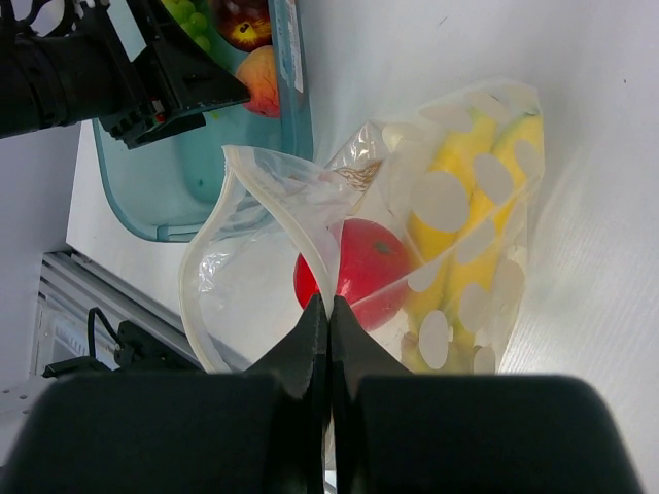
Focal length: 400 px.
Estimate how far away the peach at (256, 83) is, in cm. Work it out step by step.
True size ≈ 5.6 cm
Opposite edges: (254, 51), (259, 114)
Size in pixels = √((259 − 254)² + (114 − 51)²) = 63 px
Distance = focal length × true size / size in pixels = 400 × 5.6 / 63 = 35.6 cm
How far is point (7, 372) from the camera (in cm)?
68.3
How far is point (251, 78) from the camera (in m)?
0.360
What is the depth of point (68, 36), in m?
0.282
